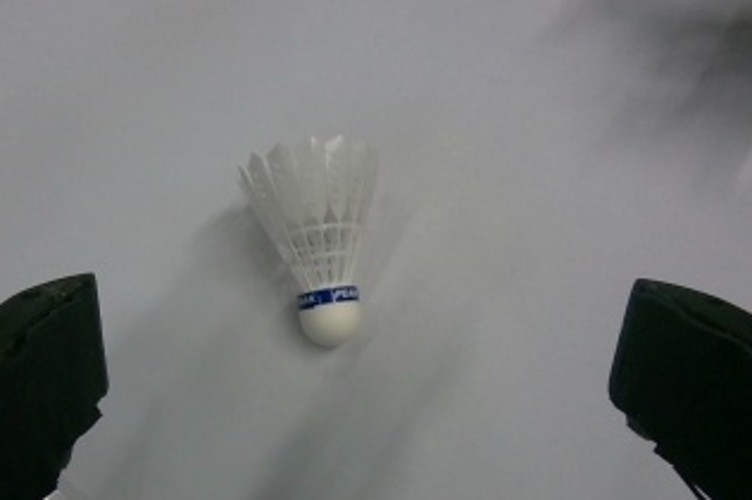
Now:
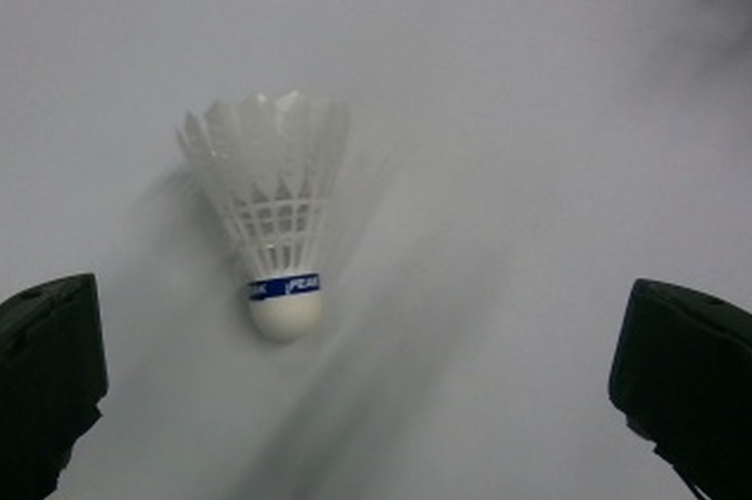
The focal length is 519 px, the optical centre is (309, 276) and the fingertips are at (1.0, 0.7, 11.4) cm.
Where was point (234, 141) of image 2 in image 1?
[291, 175]
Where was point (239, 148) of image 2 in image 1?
[295, 181]
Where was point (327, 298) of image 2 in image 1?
[363, 312]
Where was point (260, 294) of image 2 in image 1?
[309, 303]
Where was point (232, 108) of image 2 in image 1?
[290, 149]
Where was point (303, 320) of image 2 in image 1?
[346, 327]
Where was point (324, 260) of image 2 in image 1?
[359, 279]
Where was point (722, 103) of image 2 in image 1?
[680, 149]
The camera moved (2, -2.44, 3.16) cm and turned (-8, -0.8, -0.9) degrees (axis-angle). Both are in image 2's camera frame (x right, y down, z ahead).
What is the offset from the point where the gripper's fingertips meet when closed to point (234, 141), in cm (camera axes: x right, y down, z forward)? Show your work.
In image 1: (291, 175)
Lens distortion: small
Without the rotation = (291, 175) rotated by (8, 0.8, 0.9) degrees = (300, 97)
Disparity in x = 300 - 234 = 66 px
Pixels from centre = 300 - 309 = -9 px
Depth = (focal length · move right - pixels from centre · move ahead) / disparity = (519 · 2 - (-9) · 3.16) / 66 = (1038 - (-28.44)) / 66 = 1066.44 / 66 = 16.2 cm
Right of the camera = (x - centre x) · depth / focal length = (234 - 309) · 16.2 / 519 = -2.3 cm
Down from the camera = (y - centre y) · depth / focal length = (141 - 276) · 16.2 / 519 = -4.2 cm
From the fingertips = (right, down, depth) - fingertips = (-2.3, -4.2, 16.2) - (1.0, 0.7, 11.4) = (-3.3, -4.9, 4.8) cm
Between the fingers? no
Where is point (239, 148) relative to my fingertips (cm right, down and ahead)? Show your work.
In image 1: (295, 181)
Lens distortion: small
Without the rotation = (295, 181) rotated by (8, 0.8, 0.9) degrees = (304, 104)
Disparity in x = 304 - 239 = 65 px
Pixels from centre = 304 - 309 = -5 px
Depth = (focal length · move right - pixels from centre · move ahead) / disparity = (519 · 2 - (-5) · 3.16) / 65 = (1038 - (-15.8)) / 65 = 1053.8 / 65 = 16.2 cm
Right of the camera = (x - centre x) · depth / focal length = (239 - 309) · 16.2 / 519 = -2.2 cm
Down from the camera = (y - centre y) · depth / focal length = (148 - 276) · 16.2 / 519 = -4.0 cm
From the fingertips = (right, down, depth) - fingertips = (-2.2, -4.0, 16.2) - (1.0, 0.7, 11.4) = (-3.2, -4.7, 4.8) cm
Between the fingers? no
